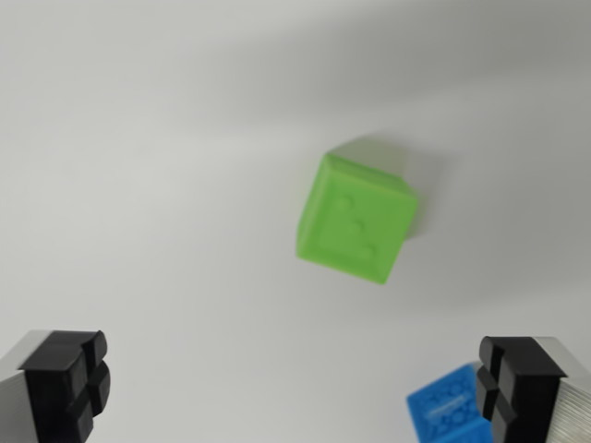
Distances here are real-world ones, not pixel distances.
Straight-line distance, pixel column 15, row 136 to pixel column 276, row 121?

about 16.6 centimetres

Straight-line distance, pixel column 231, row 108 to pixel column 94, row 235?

about 12.8 centimetres

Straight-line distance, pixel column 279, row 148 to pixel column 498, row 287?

about 17.6 centimetres

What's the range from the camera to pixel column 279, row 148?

about 29.7 centimetres

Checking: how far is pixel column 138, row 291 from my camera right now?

about 32.8 centimetres

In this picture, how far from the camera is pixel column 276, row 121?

about 29.2 centimetres

